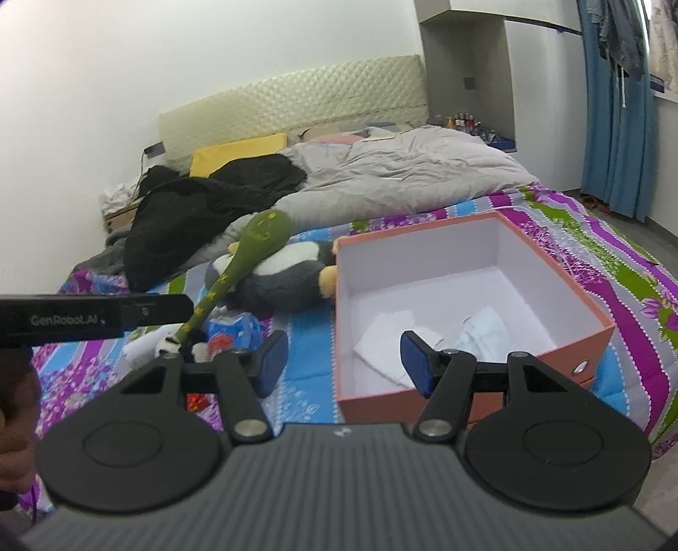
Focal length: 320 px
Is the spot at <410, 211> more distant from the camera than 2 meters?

nope

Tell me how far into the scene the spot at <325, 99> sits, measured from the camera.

1.85 meters

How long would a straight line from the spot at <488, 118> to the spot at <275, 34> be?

1.58 meters

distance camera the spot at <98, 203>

1.61 meters

